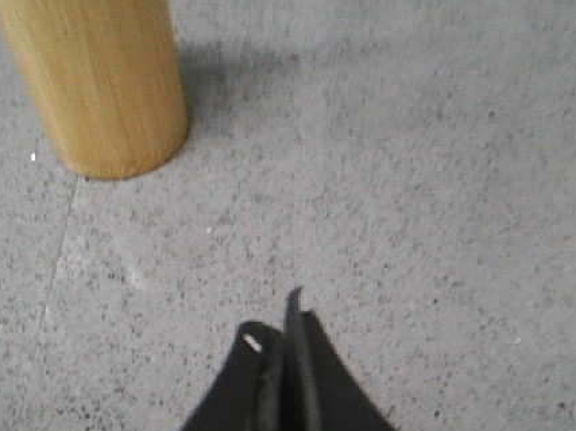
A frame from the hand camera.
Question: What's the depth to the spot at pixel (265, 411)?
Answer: Approximately 8.5 cm.

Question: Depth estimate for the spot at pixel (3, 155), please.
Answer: Around 38.0 cm.

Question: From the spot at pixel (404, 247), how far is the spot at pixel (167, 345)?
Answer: Just about 12.6 cm.

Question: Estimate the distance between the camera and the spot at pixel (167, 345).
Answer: 30.9 cm.

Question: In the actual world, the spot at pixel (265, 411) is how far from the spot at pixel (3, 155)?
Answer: roughly 34.2 cm

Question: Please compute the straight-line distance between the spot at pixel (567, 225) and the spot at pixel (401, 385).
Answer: My estimate is 12.5 cm.

